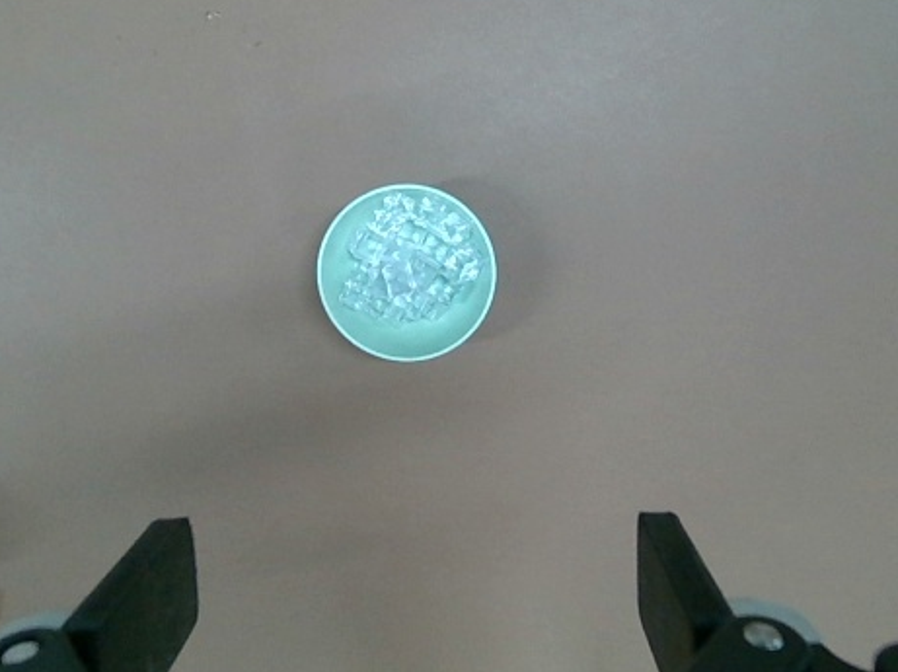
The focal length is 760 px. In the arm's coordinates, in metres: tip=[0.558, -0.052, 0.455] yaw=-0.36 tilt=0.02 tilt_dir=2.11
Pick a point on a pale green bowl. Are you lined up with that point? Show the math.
Pale green bowl: at (425, 339)
Where the gripper would land: (454, 274)
Offset right in the picture ≈ -0.023 m
Offset up in the picture ≈ -0.050 m
Picture right, in the arm's axes = (cos(yaw), sin(yaw)) = (cos(-0.36), sin(-0.36)) = (0.936, -0.352)
Picture up, in the arm's axes = (-sin(yaw), cos(yaw)) = (0.352, 0.936)
Move = offset right × picture right + offset up × picture up = -0.023 × (0.936, -0.352) + (-0.050) × (0.352, 0.936) = (-0.039, -0.039) m
Goal = tip + move = (0.558, -0.052) + (-0.039, -0.039) = (0.519, -0.091) m
Distance to move = √((-0.039)² + (-0.039)²) = 0.055 m
Lined up (within 0.02 m)? 0.055 ≥ 0.02, so no
